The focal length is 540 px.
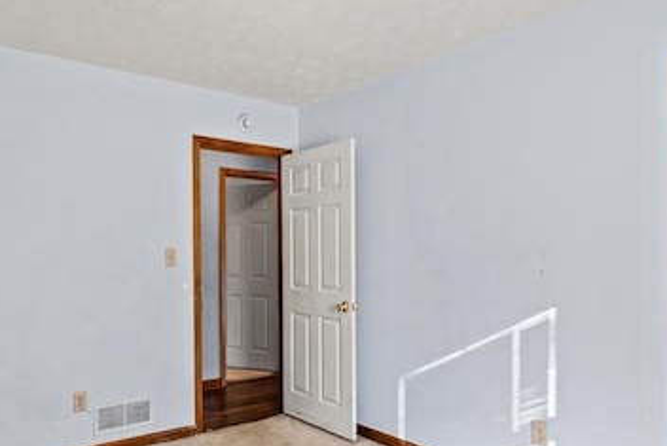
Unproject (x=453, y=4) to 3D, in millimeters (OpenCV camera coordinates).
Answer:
(525, -990, 2661)

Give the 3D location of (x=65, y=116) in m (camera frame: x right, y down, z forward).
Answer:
(-1.59, -0.63, 3.03)

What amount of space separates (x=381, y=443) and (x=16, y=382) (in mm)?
2276

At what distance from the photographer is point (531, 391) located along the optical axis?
9.11 ft

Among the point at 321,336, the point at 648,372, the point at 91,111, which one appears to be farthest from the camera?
the point at 321,336

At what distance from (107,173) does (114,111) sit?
1.31 ft

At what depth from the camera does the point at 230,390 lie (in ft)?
15.7

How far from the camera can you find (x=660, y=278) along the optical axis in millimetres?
2429

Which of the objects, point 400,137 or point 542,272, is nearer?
point 542,272

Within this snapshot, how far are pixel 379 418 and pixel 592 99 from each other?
7.20 feet

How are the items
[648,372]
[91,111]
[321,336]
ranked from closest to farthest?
[648,372] < [91,111] < [321,336]

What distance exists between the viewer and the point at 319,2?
8.34 feet

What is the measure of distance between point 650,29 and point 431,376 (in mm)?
1992

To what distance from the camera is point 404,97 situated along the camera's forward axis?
3.52m

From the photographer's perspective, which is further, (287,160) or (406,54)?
(287,160)

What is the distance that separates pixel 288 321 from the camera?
4.09 meters

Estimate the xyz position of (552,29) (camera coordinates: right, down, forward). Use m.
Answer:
(1.02, -0.91, 2.83)

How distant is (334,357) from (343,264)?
0.64 m

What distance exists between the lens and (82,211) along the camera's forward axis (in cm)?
307

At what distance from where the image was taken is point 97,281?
310 cm

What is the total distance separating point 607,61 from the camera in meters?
2.64

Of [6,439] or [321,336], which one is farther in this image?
[321,336]

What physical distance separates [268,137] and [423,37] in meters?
1.49
